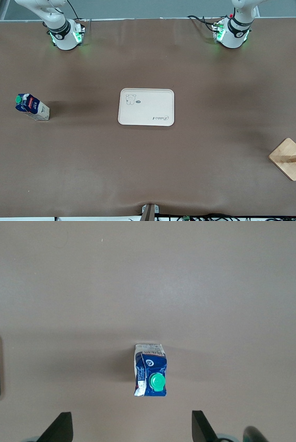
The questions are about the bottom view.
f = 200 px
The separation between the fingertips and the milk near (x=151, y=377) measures 0.24m.
